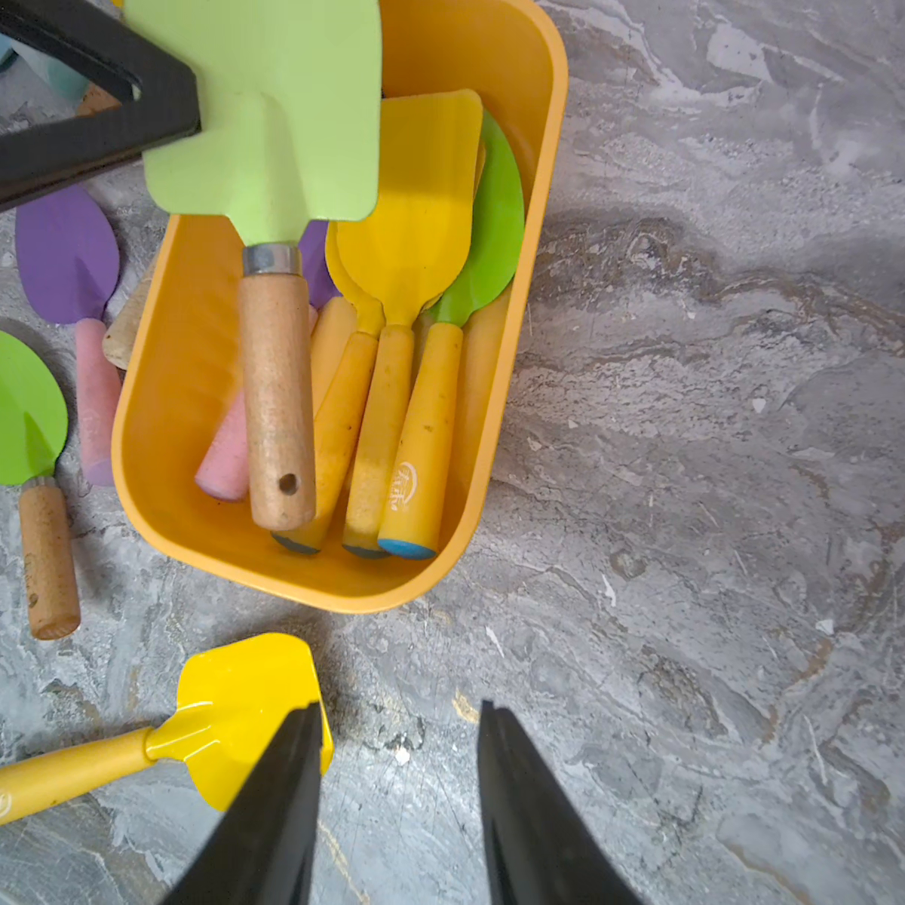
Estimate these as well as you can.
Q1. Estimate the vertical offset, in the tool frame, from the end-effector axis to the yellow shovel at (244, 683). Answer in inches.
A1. 4.7 inches down

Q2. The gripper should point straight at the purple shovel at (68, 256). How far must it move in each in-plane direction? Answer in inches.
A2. 8.5 inches to the left, 1.8 inches up

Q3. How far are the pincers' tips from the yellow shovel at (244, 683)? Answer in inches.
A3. 7.2 inches

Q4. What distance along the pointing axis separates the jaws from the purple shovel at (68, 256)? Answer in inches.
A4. 10.8 inches

